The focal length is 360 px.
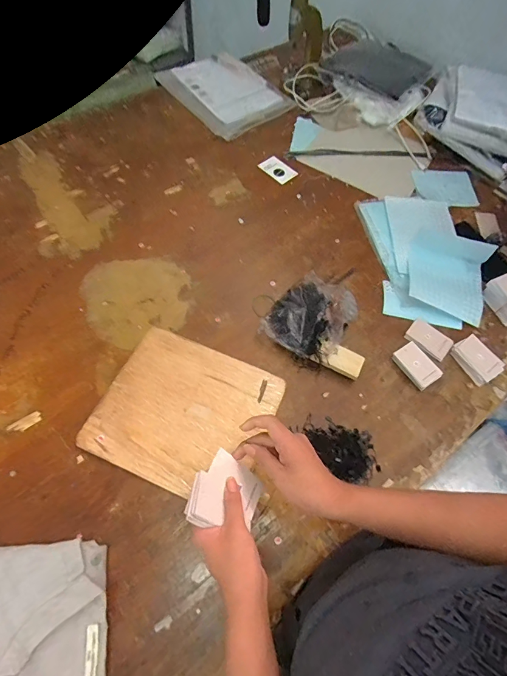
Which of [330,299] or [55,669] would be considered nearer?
[55,669]

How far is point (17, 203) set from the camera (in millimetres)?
805

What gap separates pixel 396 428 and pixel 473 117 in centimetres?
75.0

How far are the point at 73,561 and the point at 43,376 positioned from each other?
1.036ft

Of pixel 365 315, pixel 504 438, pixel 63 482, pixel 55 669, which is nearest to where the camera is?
pixel 55 669

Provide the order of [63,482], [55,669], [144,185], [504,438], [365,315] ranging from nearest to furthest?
[55,669] → [63,482] → [365,315] → [144,185] → [504,438]

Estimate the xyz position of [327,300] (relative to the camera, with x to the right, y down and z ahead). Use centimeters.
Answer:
(14.3, -7.3, 69.0)

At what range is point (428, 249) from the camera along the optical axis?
2.635 feet

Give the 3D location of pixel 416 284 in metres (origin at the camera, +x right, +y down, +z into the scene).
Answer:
(0.336, -0.110, 0.742)

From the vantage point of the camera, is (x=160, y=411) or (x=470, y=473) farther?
(x=470, y=473)

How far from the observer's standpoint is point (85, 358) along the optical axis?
2.180ft

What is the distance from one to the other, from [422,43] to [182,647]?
1.76 meters

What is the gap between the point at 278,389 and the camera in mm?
653

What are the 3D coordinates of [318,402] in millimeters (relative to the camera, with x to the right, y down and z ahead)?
(117, 117, 650)

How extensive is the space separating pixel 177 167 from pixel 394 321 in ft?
2.10

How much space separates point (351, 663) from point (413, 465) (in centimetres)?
38.9

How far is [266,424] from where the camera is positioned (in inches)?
16.81

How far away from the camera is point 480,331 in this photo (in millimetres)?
730

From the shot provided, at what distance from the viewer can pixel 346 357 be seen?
661mm

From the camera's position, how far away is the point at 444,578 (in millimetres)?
300

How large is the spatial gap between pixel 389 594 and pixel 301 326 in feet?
1.42

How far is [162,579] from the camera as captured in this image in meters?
0.52
